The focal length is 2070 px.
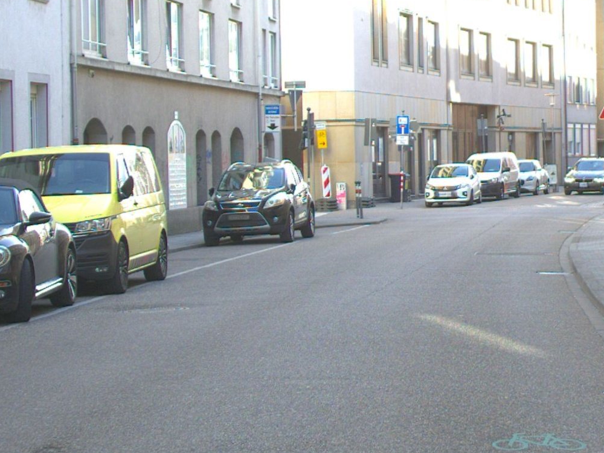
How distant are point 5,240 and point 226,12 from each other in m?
30.2

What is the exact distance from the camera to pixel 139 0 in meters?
41.8

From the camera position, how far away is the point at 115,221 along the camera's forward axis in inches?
1006

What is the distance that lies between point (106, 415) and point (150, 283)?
48.6ft

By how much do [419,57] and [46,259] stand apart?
56895 mm

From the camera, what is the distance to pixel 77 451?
36.6 ft

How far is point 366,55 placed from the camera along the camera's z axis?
70.8 meters

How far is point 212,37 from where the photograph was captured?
48.5 meters

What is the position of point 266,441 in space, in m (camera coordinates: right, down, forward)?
(-0.19, 1.16, 11.30)

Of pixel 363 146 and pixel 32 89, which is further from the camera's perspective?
pixel 363 146

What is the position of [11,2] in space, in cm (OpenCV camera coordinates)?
(-465, -357, 3338)

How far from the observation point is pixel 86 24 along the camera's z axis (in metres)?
37.8

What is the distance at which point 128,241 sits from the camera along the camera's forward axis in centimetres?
2538

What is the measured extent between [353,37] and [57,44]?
117 ft

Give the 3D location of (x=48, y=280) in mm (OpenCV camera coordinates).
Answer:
(-2544, 537, 20921)

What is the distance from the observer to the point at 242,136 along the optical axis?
51.7m

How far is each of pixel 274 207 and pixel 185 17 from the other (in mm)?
6097

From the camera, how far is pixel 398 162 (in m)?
74.3

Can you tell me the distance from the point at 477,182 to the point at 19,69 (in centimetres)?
3982
